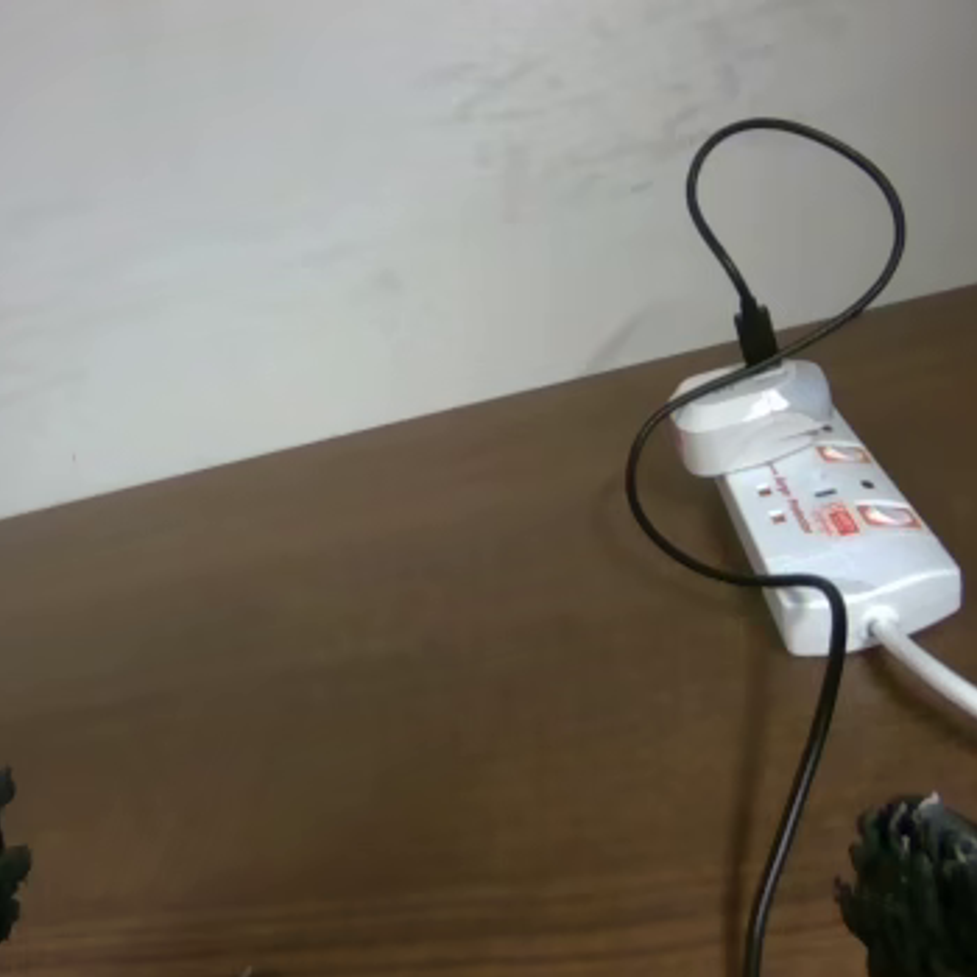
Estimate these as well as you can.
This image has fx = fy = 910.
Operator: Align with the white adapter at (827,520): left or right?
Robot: right
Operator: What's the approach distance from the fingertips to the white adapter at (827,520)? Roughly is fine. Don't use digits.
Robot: twenty-six centimetres
